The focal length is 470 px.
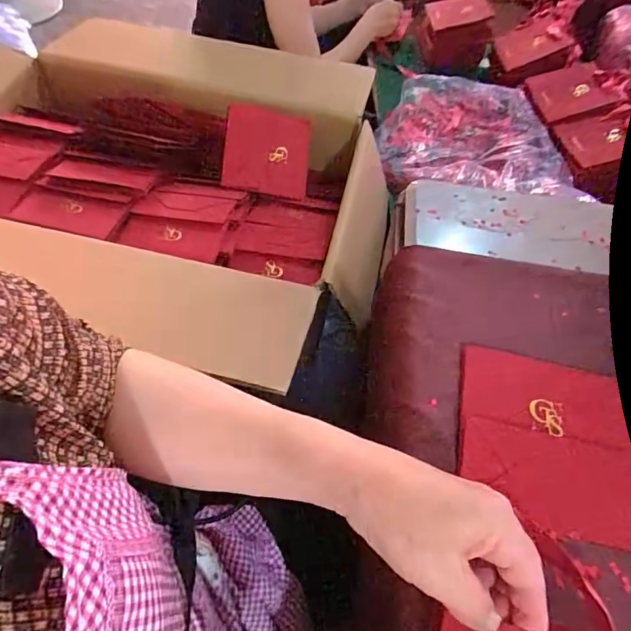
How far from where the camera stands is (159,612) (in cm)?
21.6

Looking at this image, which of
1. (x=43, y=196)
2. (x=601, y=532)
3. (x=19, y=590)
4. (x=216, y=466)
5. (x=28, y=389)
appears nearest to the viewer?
(x=19, y=590)

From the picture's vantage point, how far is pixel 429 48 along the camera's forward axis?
3.744 feet

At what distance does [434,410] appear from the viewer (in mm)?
392

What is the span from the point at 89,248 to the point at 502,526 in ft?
1.86

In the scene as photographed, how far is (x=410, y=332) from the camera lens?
43.8 cm

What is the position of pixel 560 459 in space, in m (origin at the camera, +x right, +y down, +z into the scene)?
(0.191, 0.112, 0.367)

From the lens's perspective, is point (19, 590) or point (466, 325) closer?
point (19, 590)

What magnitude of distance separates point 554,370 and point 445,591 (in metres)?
0.25

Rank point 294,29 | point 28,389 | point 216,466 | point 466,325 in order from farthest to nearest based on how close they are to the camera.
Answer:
point 294,29 → point 466,325 → point 216,466 → point 28,389

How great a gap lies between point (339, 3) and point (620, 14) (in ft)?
2.17

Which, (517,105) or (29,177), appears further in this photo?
(517,105)

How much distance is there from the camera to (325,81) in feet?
3.04

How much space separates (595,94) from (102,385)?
103.7cm

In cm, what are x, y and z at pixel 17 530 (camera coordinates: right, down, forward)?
(-11.1, 8.0, 17.6)

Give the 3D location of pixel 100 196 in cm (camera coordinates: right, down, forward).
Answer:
(-30.9, -17.1, 67.7)

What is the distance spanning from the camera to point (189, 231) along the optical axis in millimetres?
674

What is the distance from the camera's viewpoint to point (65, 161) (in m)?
0.70

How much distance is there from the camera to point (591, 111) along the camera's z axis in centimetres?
90.1

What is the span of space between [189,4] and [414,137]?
6.887ft

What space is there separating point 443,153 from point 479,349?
1.997ft

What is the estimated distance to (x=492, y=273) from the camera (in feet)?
1.54

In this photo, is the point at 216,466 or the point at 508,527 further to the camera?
the point at 216,466
